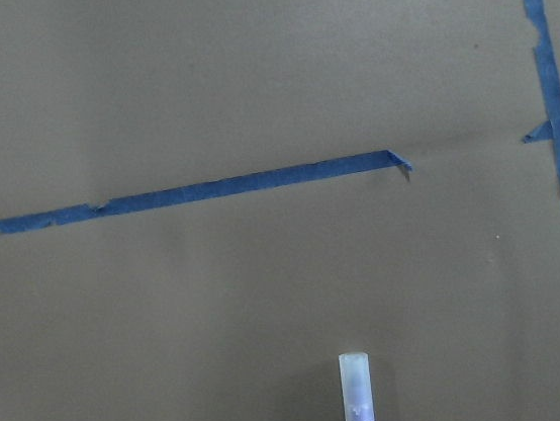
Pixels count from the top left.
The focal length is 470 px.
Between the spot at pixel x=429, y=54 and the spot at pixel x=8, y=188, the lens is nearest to the spot at pixel x=429, y=54.
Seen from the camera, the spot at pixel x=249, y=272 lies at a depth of 27.3 cm.
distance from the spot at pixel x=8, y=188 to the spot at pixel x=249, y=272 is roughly 16.2 cm
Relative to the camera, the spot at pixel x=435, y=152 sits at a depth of 25.6 cm.
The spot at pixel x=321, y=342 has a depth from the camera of 26.6 cm.
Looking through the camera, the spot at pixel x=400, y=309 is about 25.9 cm away.
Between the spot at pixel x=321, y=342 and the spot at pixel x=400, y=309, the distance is 4.8 cm.
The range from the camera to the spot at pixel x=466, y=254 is 25.3 cm.
